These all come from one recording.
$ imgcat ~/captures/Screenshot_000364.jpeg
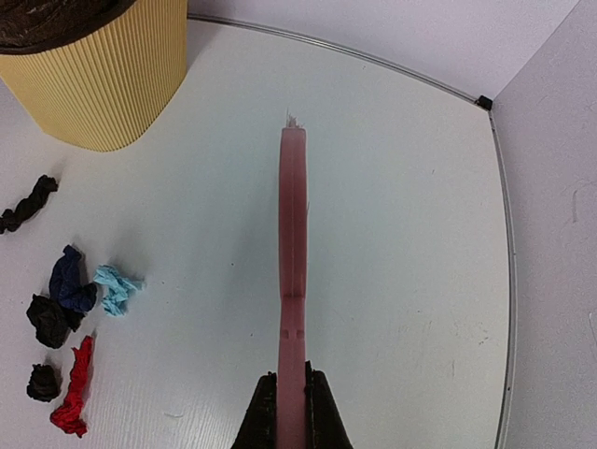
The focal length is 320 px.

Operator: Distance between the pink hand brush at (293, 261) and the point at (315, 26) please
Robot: Best guess: 20.8 inches.
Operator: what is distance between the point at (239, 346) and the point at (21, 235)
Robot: Roughly 11.3 inches.
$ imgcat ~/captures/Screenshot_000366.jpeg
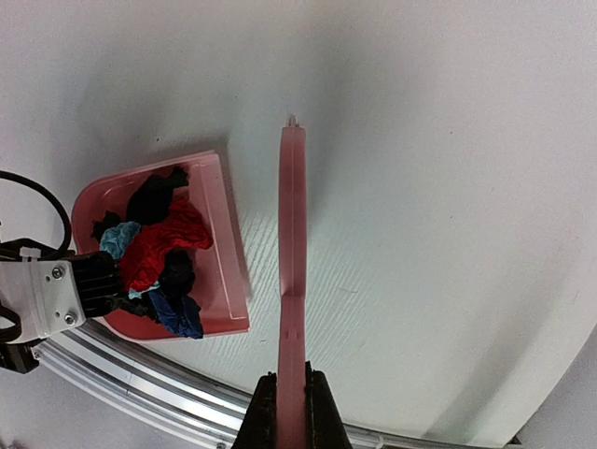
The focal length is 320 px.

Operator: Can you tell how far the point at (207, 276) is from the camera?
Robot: Estimated at 10.5 inches.
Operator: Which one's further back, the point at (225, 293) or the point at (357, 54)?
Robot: The point at (225, 293), it's more distant.
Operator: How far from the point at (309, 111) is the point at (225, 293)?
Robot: Straight line: 6.6 inches.
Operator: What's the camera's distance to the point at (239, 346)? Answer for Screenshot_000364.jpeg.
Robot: 11.5 inches.
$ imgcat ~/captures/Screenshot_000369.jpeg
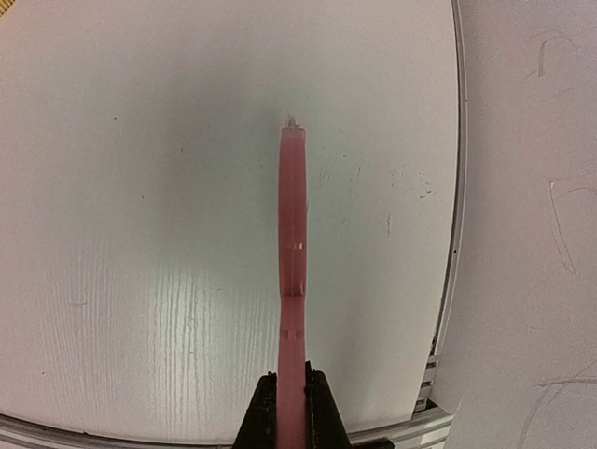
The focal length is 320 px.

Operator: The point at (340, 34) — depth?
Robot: It's about 11.5 inches away.
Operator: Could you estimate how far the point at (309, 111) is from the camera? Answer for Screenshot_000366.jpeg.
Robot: I'd say 9.5 inches.
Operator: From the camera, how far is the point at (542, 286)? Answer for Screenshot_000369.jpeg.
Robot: That's 9.9 inches.
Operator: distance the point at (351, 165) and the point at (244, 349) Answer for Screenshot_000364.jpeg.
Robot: 9.9 inches
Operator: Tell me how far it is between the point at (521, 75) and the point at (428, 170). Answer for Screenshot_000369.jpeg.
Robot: I get 6.6 inches.
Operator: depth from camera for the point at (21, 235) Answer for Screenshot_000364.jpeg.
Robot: 11.2 inches or so.
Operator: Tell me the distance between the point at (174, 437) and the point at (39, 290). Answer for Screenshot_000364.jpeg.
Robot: About 8.3 inches, straight-line.
